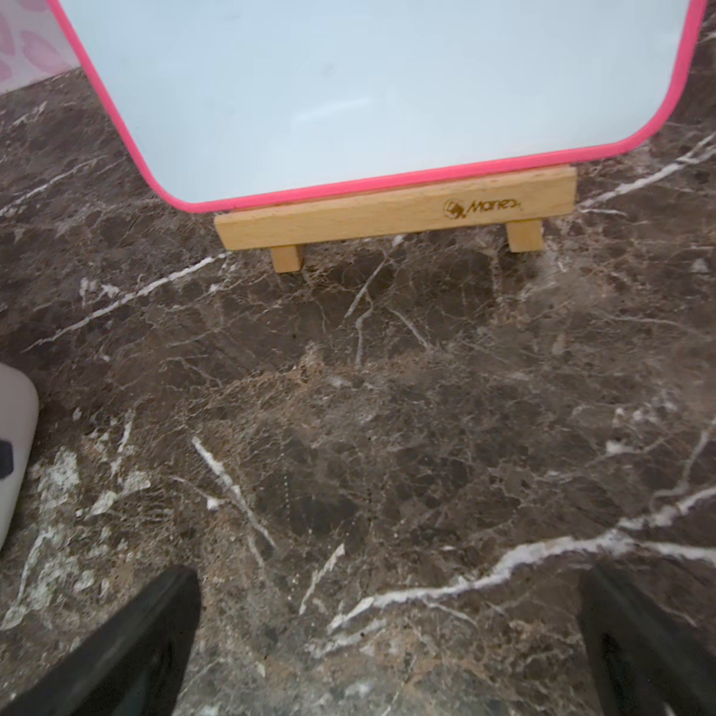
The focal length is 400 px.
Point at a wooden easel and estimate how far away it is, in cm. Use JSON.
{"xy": [515, 200], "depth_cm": 19.3}
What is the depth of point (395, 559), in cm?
20.3
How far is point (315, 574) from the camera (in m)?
0.210
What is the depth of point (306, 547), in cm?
21.6
